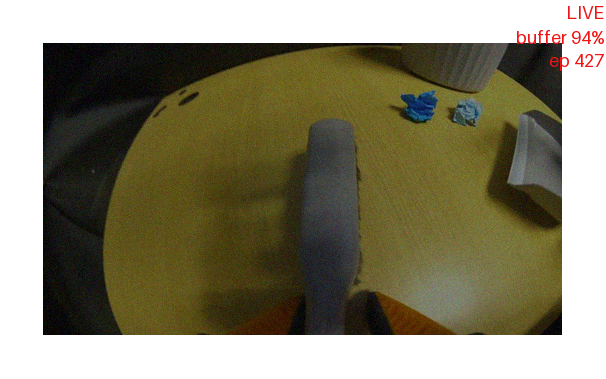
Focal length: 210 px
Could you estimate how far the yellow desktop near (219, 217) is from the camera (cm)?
17.8 cm.
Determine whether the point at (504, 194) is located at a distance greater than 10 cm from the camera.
Yes.
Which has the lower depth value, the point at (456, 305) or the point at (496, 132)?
The point at (456, 305).
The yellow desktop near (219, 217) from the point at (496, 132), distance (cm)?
37.1 cm.
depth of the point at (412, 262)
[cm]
12.5 cm.
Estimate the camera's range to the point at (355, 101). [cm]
24.1 cm.
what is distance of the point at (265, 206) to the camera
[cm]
17.5 cm.
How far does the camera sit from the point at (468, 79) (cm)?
20.5 cm.
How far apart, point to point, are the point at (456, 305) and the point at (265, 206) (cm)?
18.4 cm.
